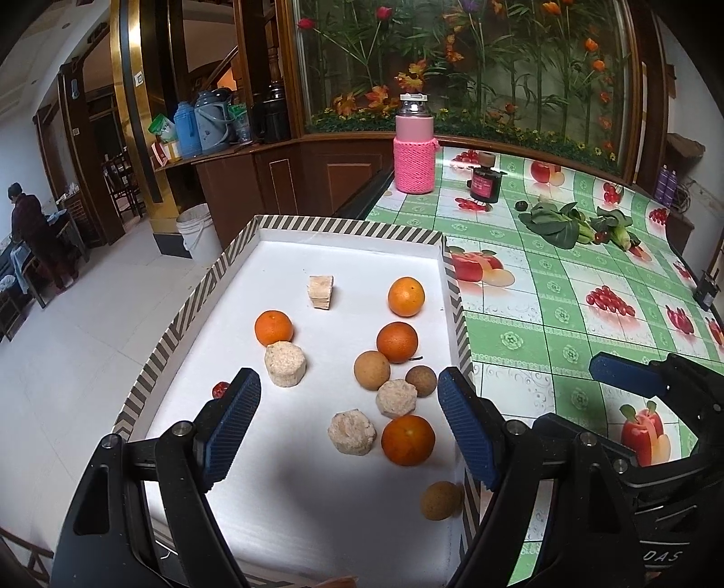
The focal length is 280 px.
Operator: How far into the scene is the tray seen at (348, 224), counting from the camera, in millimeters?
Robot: 304 mm from the camera.
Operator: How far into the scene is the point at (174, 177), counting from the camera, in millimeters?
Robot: 1511 mm from the camera.
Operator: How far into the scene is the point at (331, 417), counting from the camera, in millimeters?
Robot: 175 mm from the camera.
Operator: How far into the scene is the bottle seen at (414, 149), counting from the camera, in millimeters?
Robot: 417 mm from the camera.
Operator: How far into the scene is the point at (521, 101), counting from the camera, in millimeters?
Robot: 882 mm from the camera.
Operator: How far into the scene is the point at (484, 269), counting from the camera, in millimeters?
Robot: 298 mm from the camera.
